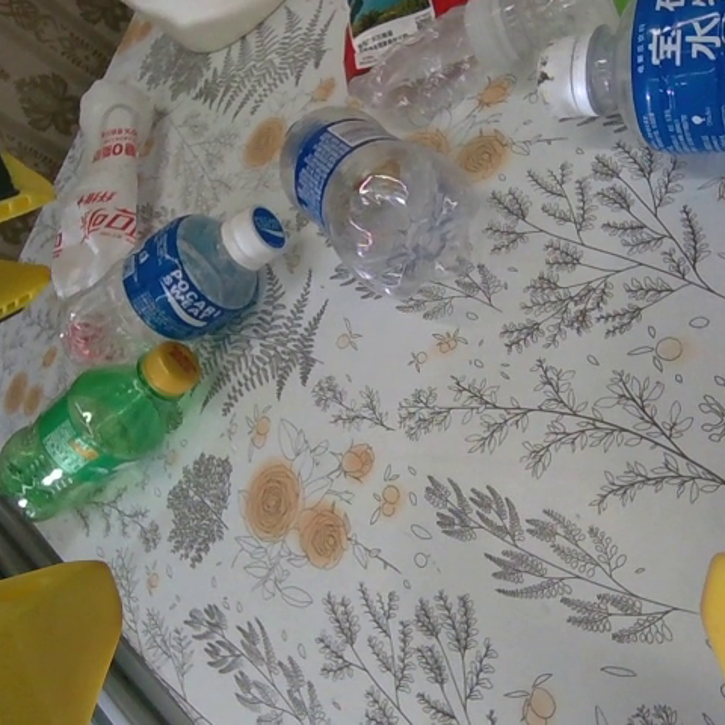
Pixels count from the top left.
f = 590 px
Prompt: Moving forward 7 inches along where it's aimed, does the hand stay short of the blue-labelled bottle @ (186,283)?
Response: Yes

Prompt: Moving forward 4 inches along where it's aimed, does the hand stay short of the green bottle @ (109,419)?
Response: Yes

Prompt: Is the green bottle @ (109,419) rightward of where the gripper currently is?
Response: No

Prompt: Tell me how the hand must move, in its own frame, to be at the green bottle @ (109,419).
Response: 6.6 inches to the left, 3.9 inches down, 8.8 inches forward

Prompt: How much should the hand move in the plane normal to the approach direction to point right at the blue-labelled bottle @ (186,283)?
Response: 4.6 inches to the left, 0.9 inches down

